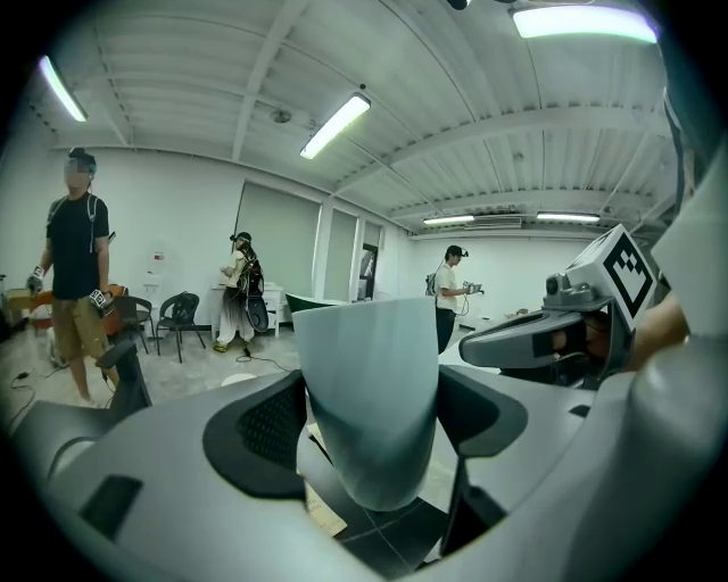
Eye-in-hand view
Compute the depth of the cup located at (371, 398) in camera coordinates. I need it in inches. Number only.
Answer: 2.6
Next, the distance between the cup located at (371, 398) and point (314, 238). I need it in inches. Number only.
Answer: 141.8
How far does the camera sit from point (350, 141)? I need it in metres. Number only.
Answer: 1.617
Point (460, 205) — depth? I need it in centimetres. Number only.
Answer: 289.9
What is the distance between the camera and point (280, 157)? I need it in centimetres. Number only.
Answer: 219.8
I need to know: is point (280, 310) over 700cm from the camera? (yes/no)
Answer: no
